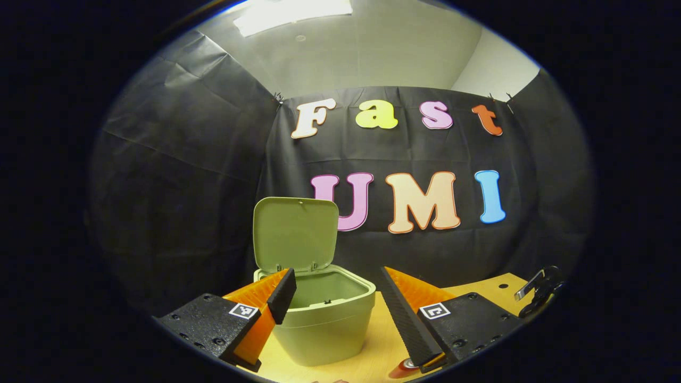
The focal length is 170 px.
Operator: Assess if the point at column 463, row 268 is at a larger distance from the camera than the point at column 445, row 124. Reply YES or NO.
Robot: NO
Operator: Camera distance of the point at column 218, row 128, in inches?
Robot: 20.9
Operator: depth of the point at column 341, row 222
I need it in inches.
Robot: 29.5
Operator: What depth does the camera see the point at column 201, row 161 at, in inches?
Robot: 18.6
